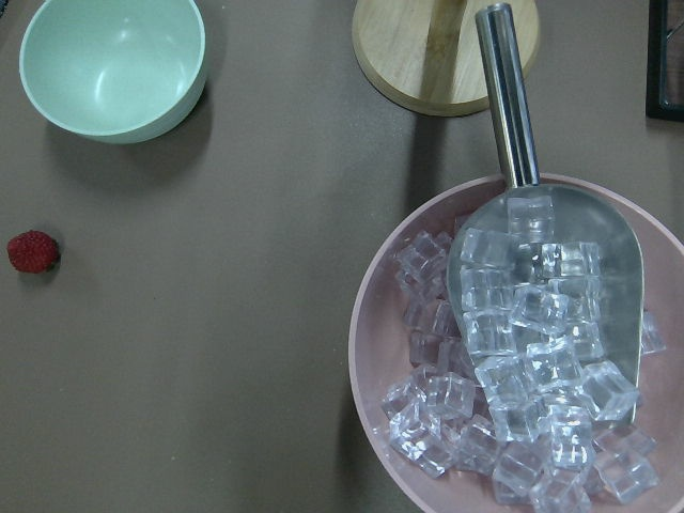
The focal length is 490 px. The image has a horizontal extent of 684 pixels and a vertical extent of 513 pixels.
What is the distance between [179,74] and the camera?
1.306ft

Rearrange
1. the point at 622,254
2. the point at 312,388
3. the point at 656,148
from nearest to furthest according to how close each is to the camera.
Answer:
the point at 622,254 < the point at 312,388 < the point at 656,148

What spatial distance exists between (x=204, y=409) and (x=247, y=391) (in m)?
0.03

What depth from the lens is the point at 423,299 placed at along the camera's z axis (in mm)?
319

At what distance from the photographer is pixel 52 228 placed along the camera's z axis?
384 mm

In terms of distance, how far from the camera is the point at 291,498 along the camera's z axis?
339 millimetres

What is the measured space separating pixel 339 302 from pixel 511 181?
158 millimetres

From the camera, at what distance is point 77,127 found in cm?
35.6

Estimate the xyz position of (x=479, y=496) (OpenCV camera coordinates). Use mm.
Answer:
(79, 141, 288)

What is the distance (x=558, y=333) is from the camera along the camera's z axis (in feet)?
0.88

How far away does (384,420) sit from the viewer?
0.939ft

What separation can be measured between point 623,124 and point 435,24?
166 mm

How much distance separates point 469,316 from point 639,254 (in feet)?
0.29

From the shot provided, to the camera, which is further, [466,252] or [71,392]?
[71,392]

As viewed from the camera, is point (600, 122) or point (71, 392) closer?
point (71, 392)

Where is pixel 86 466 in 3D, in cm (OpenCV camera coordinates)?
(-18.2, 14.9, 34.8)

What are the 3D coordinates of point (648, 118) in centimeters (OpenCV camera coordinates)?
(23.7, -10.7, 38.4)

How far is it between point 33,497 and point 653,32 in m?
0.58

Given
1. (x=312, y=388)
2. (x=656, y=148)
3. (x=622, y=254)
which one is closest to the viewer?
(x=622, y=254)

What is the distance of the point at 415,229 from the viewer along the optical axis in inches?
11.40

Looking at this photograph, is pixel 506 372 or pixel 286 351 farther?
pixel 286 351

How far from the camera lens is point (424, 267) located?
0.31 metres

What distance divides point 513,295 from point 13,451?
359 mm
